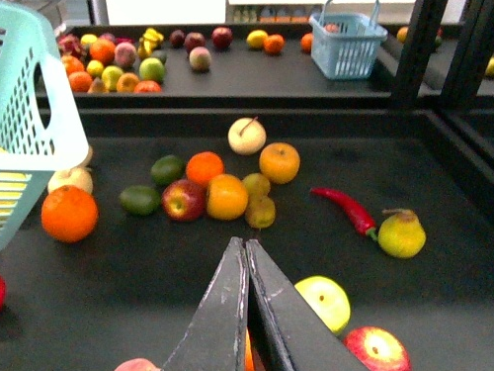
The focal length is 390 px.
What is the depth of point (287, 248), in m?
0.68
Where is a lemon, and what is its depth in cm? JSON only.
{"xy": [255, 39], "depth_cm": 159.3}
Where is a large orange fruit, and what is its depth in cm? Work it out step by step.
Position in the image: (226, 194)
Edge pixels: (227, 174), (227, 220)
Span in pixels = 220 - 174 = 46 px
Real span ~ 8.5 cm
Depth = focal length * real span / span in pixels = 390 * 8.5 / 46 = 72.1 cm
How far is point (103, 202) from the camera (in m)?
0.79
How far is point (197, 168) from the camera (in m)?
0.79
